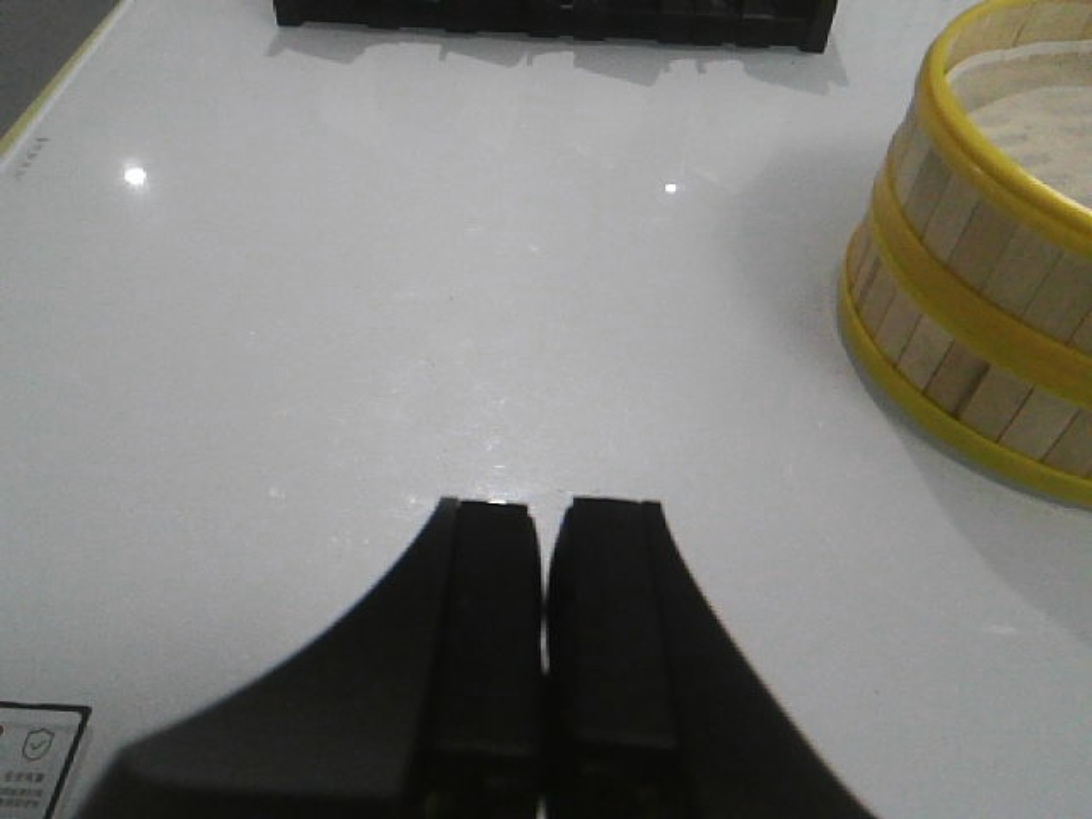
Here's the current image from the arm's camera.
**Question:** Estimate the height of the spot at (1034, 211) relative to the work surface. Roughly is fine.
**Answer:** About 122 millimeters

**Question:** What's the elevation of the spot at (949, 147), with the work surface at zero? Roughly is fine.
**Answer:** About 120 millimeters

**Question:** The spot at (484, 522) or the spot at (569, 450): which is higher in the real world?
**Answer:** The spot at (484, 522)

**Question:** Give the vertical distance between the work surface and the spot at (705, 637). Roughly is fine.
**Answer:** About 223 millimeters

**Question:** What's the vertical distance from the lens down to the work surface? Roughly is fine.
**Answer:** About 304 millimeters

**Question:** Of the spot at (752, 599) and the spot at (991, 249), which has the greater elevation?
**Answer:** The spot at (991, 249)

